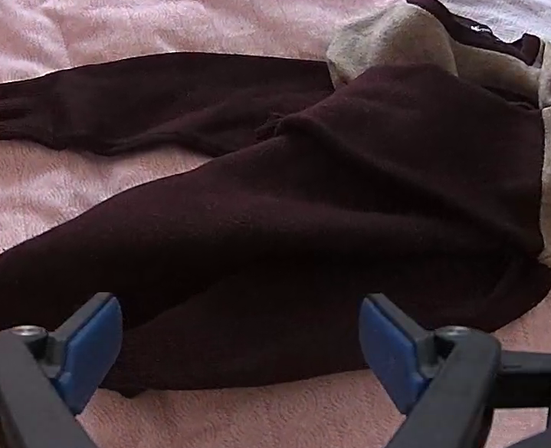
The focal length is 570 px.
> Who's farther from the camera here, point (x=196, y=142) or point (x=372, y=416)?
point (x=196, y=142)
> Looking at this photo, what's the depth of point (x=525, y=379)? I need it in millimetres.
It's about 91 mm away.
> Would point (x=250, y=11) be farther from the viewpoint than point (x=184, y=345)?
Yes
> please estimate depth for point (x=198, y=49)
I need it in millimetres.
Close to 495 mm.
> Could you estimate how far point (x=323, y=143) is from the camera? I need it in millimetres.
That's 448 mm.
